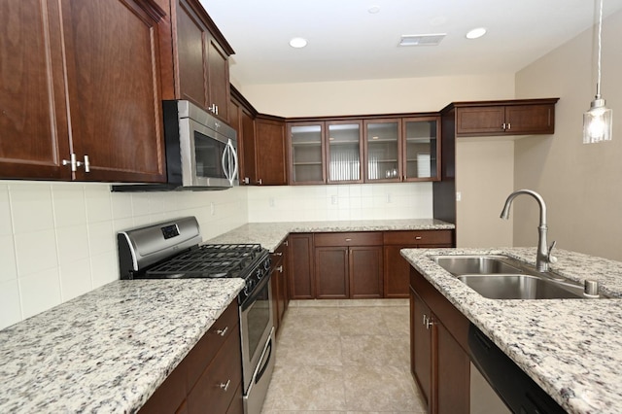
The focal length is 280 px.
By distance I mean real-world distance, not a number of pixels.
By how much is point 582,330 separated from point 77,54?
173cm

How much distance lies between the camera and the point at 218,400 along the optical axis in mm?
1101

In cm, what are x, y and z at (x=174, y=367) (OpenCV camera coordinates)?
(-36, 43, 75)

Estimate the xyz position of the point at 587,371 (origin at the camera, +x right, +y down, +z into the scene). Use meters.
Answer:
(0.61, 0.36, 0.62)

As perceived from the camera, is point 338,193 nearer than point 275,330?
No

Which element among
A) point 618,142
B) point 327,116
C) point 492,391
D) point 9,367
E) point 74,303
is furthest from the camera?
point 327,116

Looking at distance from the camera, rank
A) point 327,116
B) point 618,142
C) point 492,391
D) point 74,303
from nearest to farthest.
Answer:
point 492,391 → point 74,303 → point 618,142 → point 327,116

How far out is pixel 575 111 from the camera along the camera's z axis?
2.61 metres

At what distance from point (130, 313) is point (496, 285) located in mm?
1636

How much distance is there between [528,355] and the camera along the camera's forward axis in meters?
0.69

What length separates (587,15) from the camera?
87.9 inches

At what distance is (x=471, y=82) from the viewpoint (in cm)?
346

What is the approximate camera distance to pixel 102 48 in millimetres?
1011

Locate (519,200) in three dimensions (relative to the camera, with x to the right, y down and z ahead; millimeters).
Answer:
(2515, -76, 3363)

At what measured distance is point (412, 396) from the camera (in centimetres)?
181

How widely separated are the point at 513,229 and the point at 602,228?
1.14 metres

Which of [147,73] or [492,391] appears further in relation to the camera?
[147,73]

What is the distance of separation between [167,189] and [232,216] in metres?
1.67

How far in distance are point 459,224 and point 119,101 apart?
367cm

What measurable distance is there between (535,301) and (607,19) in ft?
9.06

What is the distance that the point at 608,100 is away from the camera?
89.0 inches

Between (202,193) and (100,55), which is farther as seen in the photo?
(202,193)

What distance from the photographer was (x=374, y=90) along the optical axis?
353 cm
